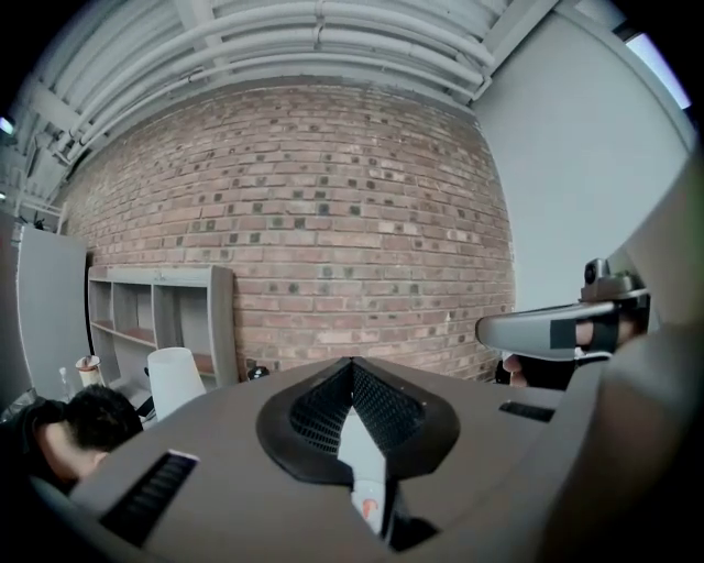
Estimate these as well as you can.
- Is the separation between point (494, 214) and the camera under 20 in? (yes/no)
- No.
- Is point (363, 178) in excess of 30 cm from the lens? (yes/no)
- Yes.
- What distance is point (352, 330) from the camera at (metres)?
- Approx. 0.588 m.
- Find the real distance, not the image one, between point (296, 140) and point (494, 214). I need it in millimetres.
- Approx. 1083 mm.
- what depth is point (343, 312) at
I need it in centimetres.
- Approx. 58.7 cm.
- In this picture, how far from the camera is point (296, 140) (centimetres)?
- Approx. 58.5 cm.
